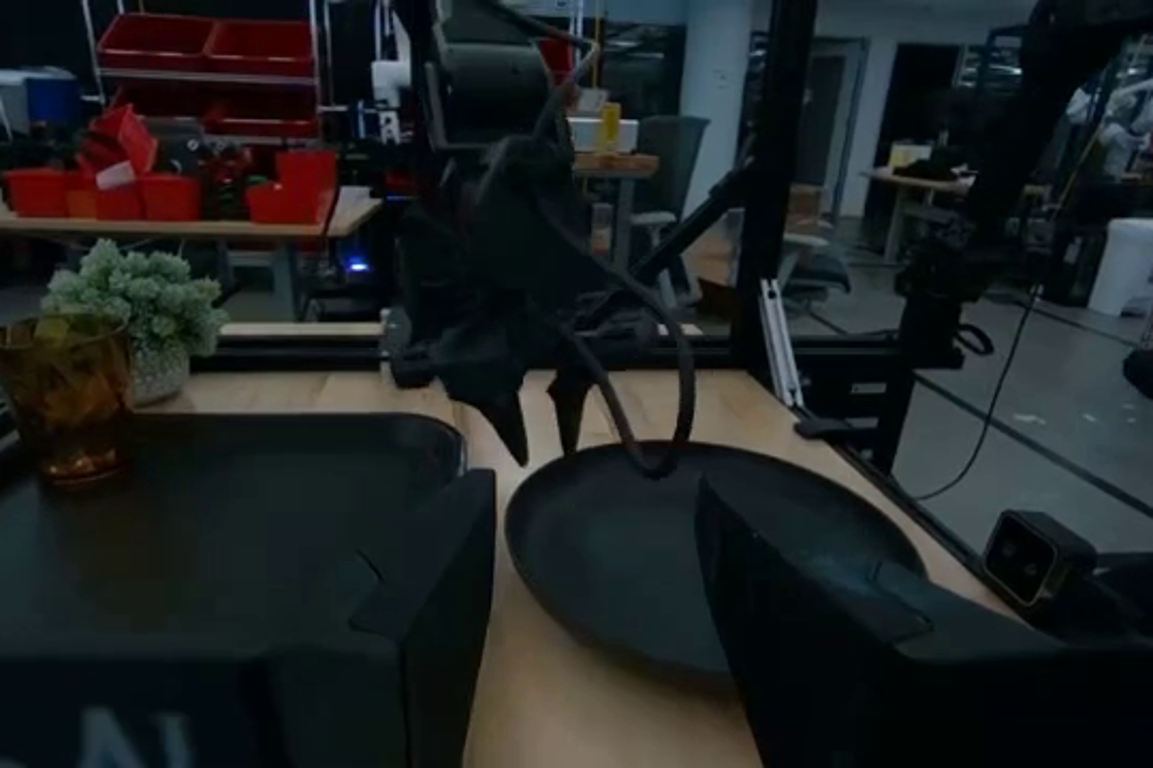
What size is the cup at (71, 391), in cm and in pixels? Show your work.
Physical size ≈ 13.3 cm
Edge pixels: (47, 316), (100, 476)
Size in pixels = √((100 - 47)² + (476 - 316)²) = 169 px
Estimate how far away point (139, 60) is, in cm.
347.1
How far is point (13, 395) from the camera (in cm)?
48.2
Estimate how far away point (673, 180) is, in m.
2.44
